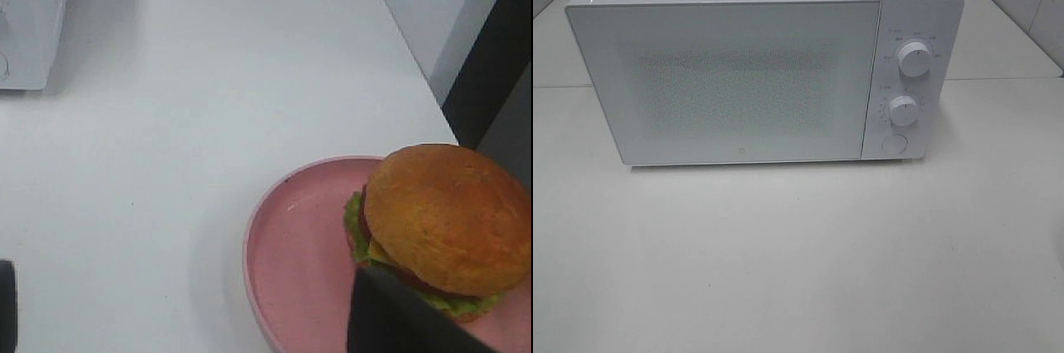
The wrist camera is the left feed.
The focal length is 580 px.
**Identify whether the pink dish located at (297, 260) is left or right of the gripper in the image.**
right

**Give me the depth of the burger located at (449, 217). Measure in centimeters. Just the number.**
31.9

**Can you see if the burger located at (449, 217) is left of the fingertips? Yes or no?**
No

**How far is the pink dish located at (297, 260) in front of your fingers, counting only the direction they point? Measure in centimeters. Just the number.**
25.0

